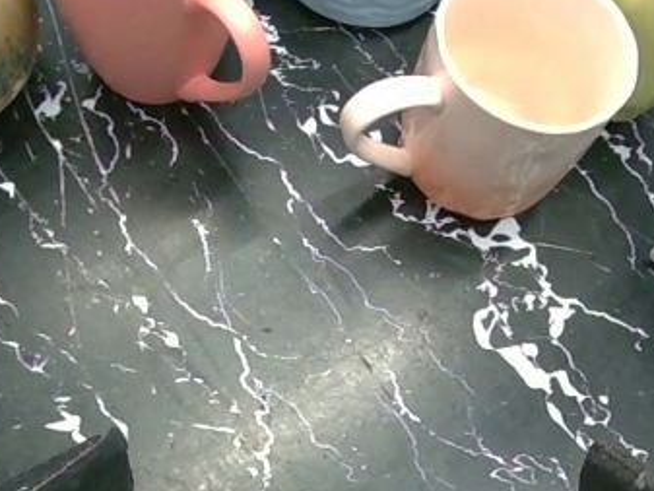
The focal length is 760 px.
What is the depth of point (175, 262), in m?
0.351
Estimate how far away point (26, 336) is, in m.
0.329
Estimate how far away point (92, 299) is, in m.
0.339
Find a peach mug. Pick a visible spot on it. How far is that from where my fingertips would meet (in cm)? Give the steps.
Where the fingertips would meet: at (351, 457), depth ≈ 14.9 cm
Peach mug: at (526, 65), depth ≈ 35.1 cm
Forward = object depth - fingertip depth = 35.1 - 14.9 = 20.2 cm
Right of the fingertips ≈ 7.9 cm
Down from the fingertips ≈ -15.5 cm
Total distance = √(forward² + right² + down²) = √(20.2² + 7.9² + (-15.5)²) = 26.7 cm
